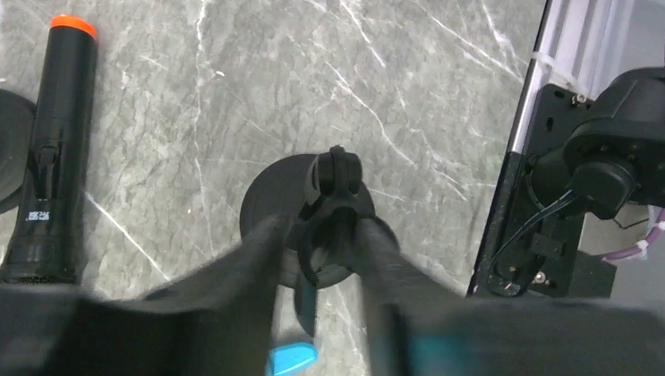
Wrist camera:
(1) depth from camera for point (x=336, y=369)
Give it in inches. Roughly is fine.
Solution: Roughly 13 in from the viewpoint.
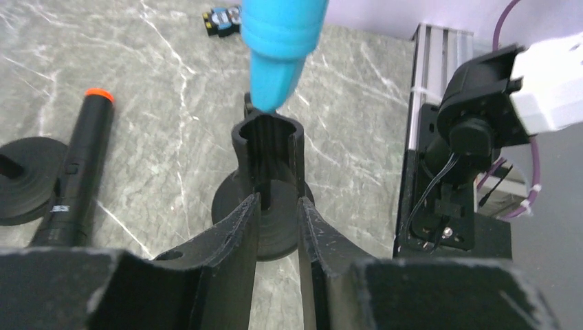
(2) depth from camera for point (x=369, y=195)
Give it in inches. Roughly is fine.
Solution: Roughly 14 in from the viewpoint.
